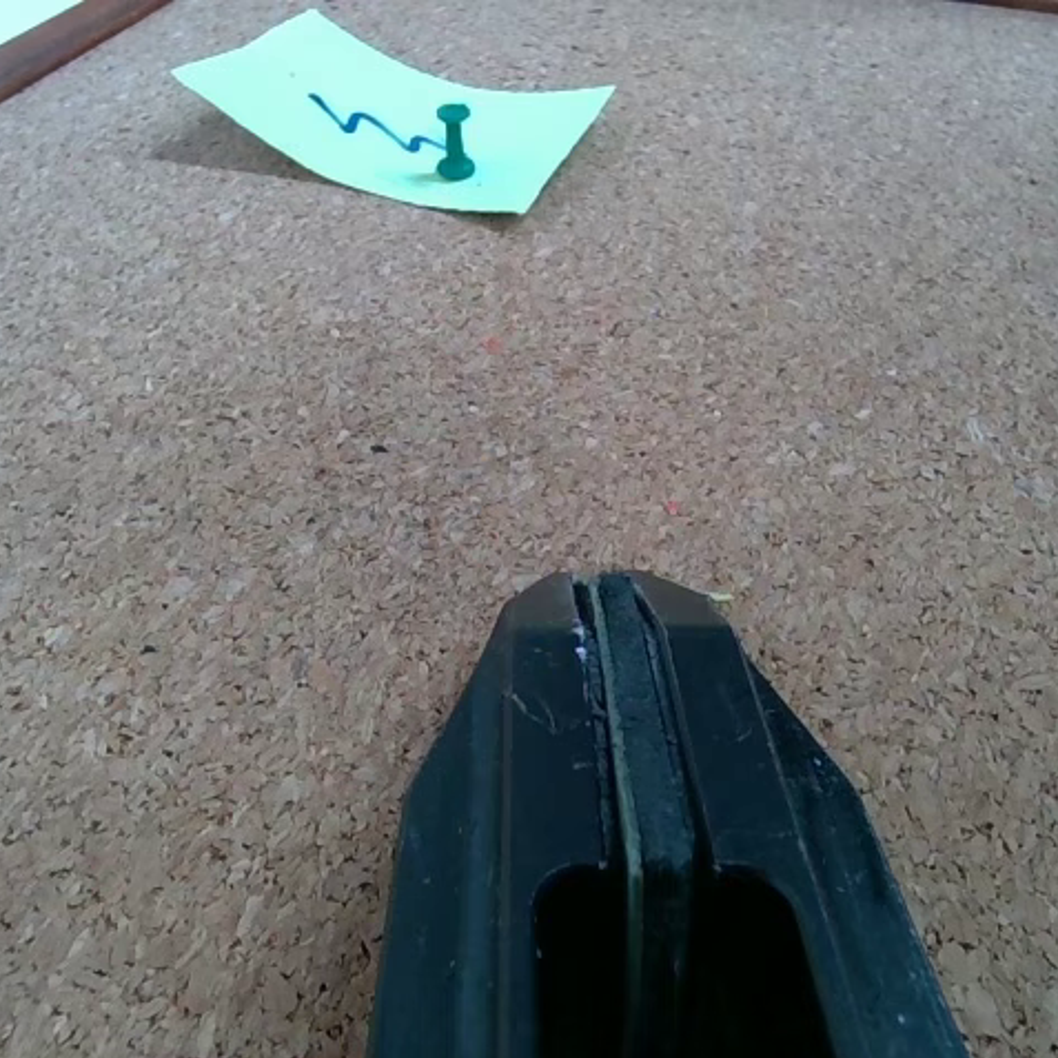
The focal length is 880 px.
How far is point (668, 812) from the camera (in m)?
0.06
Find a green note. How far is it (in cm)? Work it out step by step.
Position in the image: (520, 134)
Edges: (194, 63), (564, 159)
Apparent size = √((564 - 194)² + (159 - 63)²) = 382 px
Physical size ≈ 8.2 cm
Distance = focal length × physical size / apparent size = 880 × 8.2 / 382 = 18.9 cm
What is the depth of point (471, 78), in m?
0.21
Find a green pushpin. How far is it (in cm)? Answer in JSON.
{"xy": [455, 165], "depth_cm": 17.9}
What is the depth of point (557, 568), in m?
0.12
